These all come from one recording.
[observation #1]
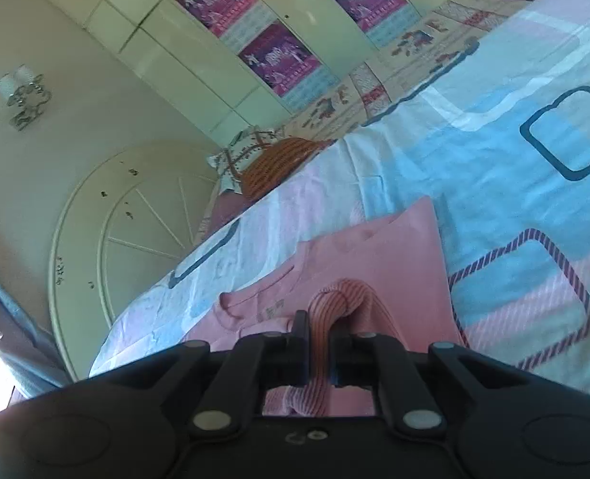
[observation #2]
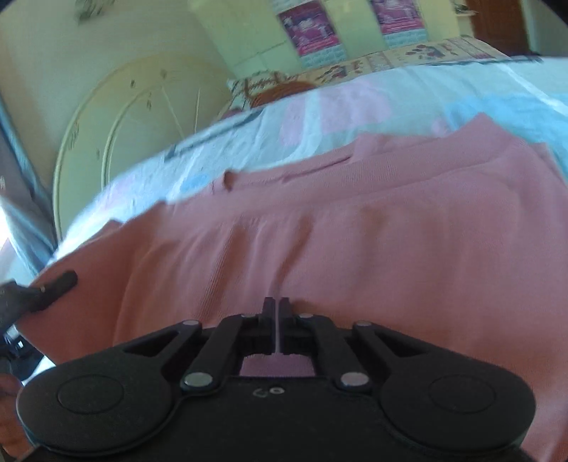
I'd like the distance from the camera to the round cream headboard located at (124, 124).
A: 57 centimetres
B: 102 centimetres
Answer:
B
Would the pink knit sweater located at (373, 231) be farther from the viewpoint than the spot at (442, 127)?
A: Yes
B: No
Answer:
B
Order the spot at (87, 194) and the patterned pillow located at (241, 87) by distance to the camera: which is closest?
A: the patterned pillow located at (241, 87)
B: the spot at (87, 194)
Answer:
B
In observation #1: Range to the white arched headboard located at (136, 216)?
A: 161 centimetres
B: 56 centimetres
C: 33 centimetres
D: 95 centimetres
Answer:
A
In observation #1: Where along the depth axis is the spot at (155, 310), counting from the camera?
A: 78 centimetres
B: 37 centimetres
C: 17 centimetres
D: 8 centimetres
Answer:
A
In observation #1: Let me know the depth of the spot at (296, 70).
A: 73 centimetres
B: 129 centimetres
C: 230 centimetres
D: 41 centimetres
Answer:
C
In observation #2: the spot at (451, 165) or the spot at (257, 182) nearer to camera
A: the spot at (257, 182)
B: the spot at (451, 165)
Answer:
B
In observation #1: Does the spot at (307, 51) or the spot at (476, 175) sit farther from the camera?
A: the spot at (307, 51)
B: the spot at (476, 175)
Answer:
A
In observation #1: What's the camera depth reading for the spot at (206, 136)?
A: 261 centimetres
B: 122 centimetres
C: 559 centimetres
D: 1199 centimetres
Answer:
A
